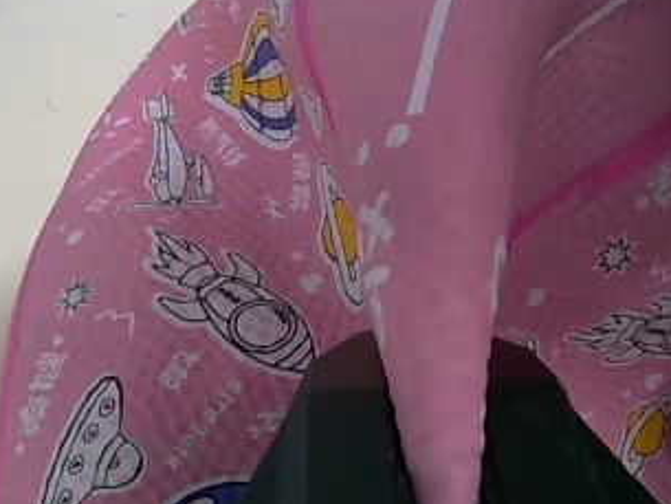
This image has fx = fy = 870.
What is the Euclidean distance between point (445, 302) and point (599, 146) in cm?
About 5.2 cm.
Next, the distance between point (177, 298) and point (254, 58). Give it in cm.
About 3.7 cm.
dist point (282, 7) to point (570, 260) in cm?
About 5.1 cm.
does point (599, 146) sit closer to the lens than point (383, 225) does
No.
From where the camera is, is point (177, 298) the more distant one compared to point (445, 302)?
Yes.
